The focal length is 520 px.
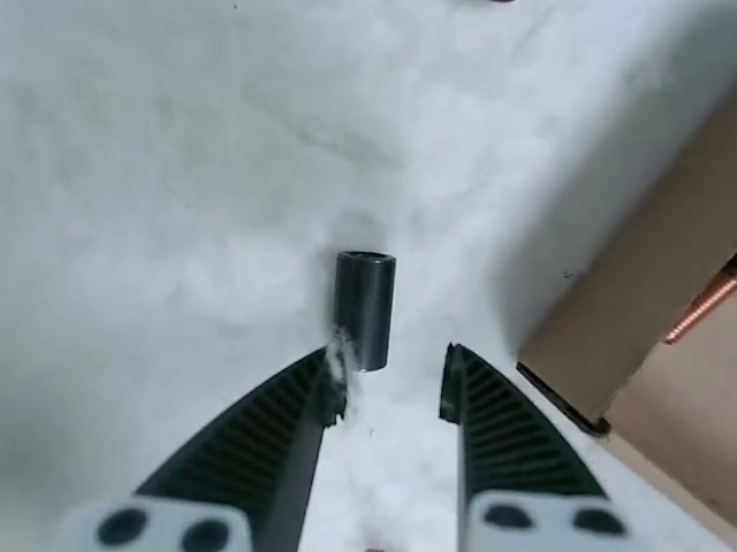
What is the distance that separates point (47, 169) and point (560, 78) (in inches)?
6.22

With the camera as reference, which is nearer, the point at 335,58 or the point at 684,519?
the point at 335,58

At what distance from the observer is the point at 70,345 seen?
0.531 feet

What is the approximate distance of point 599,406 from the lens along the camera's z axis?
127 mm

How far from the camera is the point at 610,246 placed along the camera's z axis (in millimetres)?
165

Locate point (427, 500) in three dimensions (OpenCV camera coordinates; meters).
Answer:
(0.017, 0.078, 0.181)

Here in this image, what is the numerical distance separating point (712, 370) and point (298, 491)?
15.0 cm

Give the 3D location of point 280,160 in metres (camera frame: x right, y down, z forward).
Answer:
(-0.030, -0.036, 0.159)

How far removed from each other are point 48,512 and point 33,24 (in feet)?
0.495

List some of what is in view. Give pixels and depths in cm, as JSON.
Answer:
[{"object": "sleeve", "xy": [364, 308], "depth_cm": 15.2}]

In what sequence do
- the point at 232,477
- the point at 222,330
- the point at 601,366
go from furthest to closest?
1. the point at 222,330
2. the point at 601,366
3. the point at 232,477

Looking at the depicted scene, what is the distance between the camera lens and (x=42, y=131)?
0.499 ft

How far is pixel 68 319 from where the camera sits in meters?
0.161

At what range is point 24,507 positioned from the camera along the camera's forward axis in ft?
0.551

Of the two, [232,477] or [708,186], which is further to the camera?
[708,186]

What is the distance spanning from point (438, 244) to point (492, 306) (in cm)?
2.8

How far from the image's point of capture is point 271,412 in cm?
10.4

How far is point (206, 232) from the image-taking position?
6.32 inches
